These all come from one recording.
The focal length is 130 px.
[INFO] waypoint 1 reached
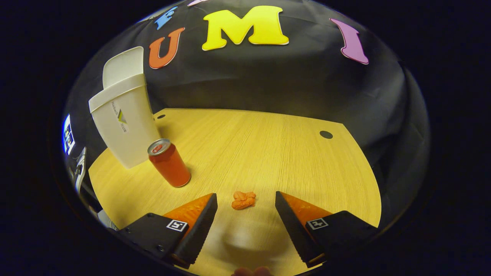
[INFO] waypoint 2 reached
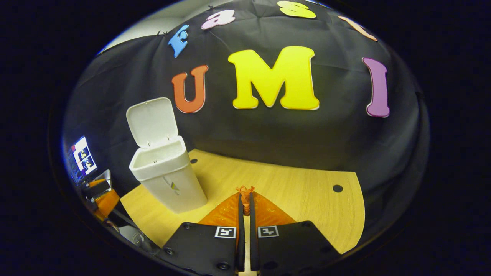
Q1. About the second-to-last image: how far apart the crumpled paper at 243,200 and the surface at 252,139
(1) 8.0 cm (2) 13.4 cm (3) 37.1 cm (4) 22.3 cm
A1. 4

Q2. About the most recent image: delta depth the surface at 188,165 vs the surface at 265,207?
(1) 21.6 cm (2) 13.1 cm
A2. 1

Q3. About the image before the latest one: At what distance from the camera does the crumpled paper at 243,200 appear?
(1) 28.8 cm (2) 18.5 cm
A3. 2

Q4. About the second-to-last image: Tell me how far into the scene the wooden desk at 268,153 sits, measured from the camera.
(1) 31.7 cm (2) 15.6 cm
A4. 1

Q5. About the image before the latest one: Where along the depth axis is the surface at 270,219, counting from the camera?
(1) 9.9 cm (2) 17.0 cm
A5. 2

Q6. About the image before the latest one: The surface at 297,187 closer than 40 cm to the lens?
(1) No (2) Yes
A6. 2

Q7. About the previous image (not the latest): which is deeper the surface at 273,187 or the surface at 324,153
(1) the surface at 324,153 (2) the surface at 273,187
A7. 1

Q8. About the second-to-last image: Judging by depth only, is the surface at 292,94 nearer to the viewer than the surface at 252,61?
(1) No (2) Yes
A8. 1

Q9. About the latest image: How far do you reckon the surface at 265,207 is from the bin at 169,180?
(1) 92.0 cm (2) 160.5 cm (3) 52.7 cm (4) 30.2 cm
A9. 4

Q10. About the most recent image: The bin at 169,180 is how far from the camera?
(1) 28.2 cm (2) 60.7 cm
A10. 1

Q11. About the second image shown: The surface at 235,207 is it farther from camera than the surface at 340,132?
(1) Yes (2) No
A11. 2

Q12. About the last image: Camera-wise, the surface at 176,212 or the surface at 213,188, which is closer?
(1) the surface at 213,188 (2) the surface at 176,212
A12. 2

